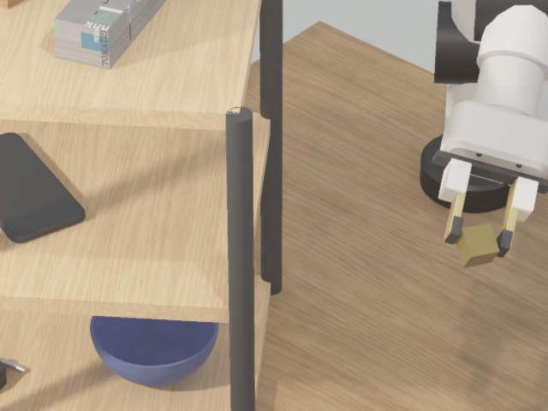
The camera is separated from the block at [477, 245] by 1.70 m.
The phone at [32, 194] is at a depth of 1.83 m.
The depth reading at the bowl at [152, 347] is 1.97 m.
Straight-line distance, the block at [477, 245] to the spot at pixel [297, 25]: 1.97 m.
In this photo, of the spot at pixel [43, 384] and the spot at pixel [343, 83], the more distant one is the spot at pixel [343, 83].
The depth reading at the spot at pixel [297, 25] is 3.64 m.
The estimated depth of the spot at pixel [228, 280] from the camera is 1.75 m.
